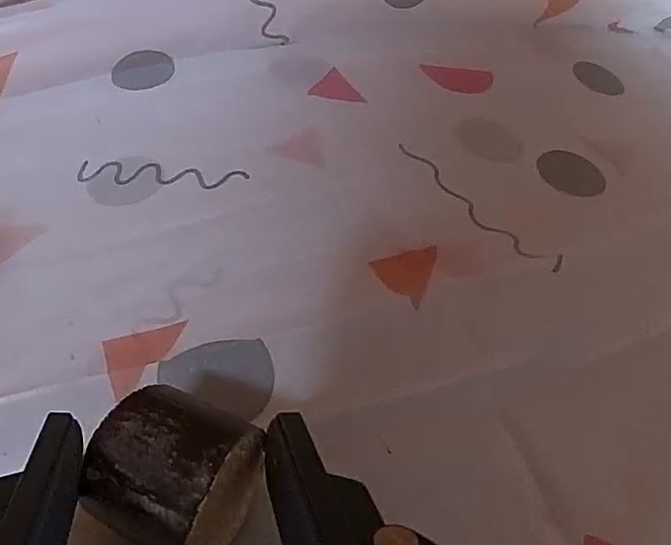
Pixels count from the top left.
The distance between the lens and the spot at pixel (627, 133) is twenty-six centimetres.
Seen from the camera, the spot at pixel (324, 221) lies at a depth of twenty centimetres.
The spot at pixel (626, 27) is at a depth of thirty-four centimetres.
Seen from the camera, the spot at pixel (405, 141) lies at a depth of twenty-four centimetres.
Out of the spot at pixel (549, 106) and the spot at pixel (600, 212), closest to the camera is the spot at pixel (600, 212).
